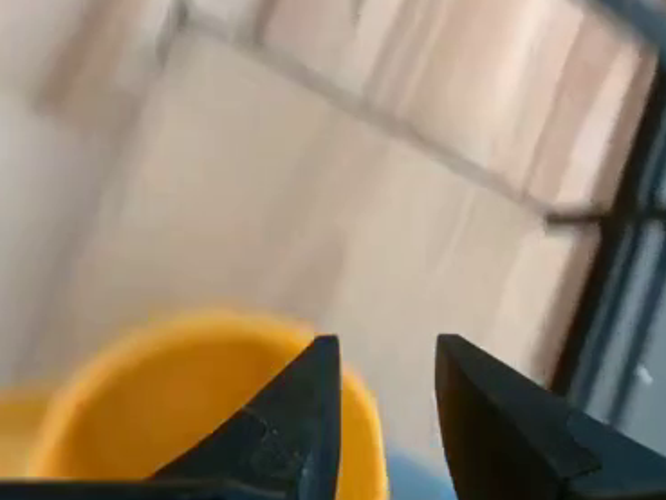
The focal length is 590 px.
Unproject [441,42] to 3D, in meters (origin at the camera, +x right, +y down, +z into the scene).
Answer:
(0.060, -0.115, 0.328)

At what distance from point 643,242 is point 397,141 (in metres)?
0.200

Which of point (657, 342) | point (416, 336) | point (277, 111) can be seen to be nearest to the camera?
point (277, 111)

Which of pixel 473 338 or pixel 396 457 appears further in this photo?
pixel 473 338

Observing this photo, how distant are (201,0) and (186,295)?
0.143 meters

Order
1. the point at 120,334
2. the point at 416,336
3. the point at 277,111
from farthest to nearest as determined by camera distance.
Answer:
the point at 416,336
the point at 277,111
the point at 120,334

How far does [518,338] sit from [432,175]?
0.133 metres

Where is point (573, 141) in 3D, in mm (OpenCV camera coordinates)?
(149, -67, 366)

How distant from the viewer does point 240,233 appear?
0.242m

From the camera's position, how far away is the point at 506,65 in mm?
345

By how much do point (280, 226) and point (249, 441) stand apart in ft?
0.603

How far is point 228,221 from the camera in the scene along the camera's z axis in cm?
24.0

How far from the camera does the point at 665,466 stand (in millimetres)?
61

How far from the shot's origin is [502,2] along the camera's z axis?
34.4cm

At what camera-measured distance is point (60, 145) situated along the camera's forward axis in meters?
0.257

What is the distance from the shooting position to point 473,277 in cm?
28.6

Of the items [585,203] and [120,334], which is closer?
[120,334]

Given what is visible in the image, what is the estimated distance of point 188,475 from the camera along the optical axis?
0.196ft

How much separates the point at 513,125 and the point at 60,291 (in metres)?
0.260

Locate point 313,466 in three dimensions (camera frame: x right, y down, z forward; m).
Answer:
(-0.002, 0.024, 0.066)

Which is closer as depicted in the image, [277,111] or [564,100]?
[277,111]

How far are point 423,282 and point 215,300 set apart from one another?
0.097 m

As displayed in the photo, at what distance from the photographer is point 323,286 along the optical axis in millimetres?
256
